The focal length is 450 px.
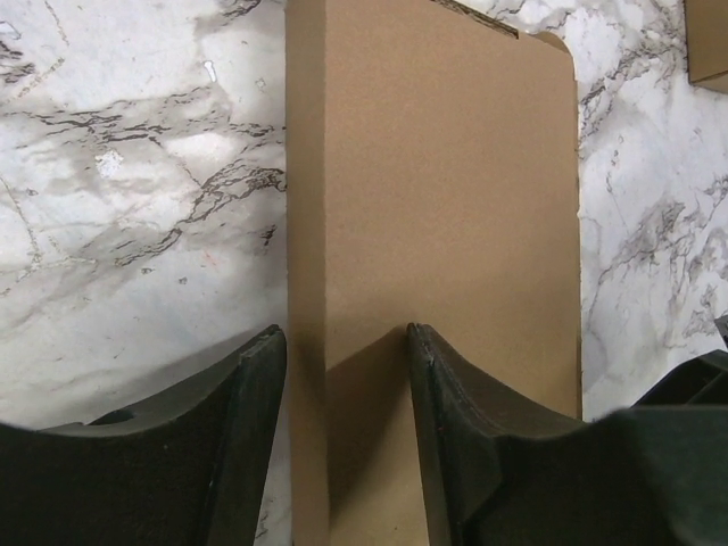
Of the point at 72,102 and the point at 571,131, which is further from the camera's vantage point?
the point at 571,131

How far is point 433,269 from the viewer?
15.5 cm

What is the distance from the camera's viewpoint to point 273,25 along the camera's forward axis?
0.158 m

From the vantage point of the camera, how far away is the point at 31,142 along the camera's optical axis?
0.119m

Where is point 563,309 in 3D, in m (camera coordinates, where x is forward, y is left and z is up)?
(0.198, -0.087, -0.014)

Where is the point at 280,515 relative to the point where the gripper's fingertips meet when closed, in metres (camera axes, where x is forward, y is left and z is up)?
(0.010, 0.024, -0.066)

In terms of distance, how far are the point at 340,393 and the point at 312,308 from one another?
0.089ft

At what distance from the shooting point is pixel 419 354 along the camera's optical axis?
123 mm

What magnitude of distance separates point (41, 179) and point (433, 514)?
134 mm

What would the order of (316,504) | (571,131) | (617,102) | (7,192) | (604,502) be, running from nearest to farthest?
(604,502) < (7,192) < (316,504) < (571,131) < (617,102)

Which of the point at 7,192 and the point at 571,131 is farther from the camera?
the point at 571,131

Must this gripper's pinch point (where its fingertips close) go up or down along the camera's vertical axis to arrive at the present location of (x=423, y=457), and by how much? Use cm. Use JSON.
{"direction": "down", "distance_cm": 2.9}

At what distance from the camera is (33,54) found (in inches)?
4.72

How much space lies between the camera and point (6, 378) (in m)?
0.116

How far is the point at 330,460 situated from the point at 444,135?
0.374 ft

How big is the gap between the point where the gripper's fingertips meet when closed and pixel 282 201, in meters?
0.053

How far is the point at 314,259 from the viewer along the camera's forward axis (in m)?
0.137

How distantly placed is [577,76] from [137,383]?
0.909 feet

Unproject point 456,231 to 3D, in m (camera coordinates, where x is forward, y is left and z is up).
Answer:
(0.161, -0.032, 0.017)

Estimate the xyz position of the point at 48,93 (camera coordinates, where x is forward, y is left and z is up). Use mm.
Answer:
(121, 88, 51)

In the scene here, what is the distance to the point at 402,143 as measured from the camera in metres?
0.147

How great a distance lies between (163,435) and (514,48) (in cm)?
18.7

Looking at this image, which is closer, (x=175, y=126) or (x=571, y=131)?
(x=175, y=126)

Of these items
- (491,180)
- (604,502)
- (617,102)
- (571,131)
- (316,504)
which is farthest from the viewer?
(617,102)

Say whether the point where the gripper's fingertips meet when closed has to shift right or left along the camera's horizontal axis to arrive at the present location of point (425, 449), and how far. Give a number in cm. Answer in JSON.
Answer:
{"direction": "right", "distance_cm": 2.2}

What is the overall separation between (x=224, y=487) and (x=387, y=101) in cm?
11.8

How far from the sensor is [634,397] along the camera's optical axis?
0.299 metres
